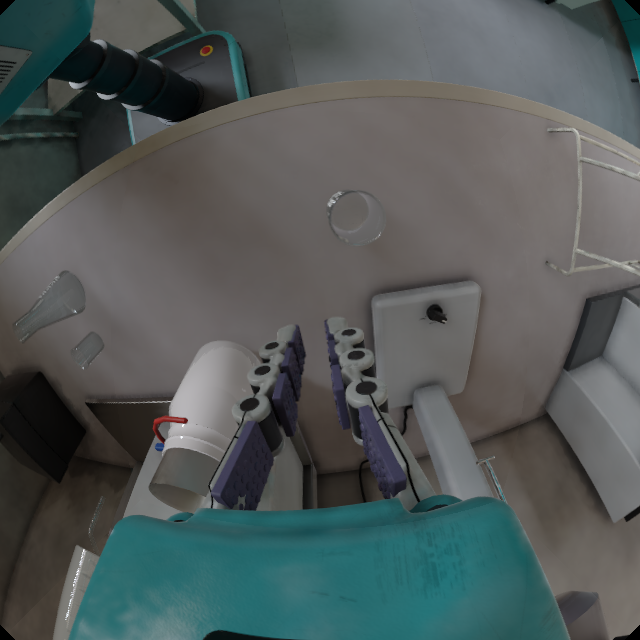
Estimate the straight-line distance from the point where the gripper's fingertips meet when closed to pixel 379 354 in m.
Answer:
0.237

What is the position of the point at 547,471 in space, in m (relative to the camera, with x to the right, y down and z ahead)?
(0.559, 0.372, 0.407)

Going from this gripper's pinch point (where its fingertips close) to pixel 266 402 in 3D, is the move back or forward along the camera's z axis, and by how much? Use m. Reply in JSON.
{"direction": "back", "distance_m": 0.056}

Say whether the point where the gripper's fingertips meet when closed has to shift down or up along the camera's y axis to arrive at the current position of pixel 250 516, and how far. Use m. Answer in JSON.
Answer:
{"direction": "down", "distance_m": 0.021}

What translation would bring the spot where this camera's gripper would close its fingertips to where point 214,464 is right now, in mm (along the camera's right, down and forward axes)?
(-103, 127, 77)

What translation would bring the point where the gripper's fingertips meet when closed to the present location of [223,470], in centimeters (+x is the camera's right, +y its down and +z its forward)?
(-2.5, 2.6, -8.3)

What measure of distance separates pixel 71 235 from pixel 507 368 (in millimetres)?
820

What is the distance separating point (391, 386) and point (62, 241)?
59.6 cm

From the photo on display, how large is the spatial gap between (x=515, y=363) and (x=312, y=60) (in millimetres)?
1275

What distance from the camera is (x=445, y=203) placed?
0.289m

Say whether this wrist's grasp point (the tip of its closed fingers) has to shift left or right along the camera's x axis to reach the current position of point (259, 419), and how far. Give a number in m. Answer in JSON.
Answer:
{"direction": "left", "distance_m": 0.018}

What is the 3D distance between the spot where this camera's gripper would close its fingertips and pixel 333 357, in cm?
3.2

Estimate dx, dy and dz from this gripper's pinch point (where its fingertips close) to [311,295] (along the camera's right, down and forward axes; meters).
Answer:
(-0.008, -0.050, 0.200)

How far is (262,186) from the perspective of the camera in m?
0.277

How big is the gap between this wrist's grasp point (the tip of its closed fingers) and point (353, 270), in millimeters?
207

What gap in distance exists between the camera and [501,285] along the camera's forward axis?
34.7cm

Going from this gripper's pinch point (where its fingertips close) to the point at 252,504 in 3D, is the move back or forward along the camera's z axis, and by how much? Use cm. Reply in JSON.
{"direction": "back", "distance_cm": 7.9}

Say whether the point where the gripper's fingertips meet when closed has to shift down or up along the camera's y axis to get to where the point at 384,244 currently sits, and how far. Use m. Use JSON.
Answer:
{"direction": "up", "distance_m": 0.112}

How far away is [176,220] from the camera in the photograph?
0.948 ft

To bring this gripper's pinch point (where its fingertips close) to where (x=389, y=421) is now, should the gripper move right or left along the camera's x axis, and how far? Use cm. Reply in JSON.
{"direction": "right", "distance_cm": 2.6}
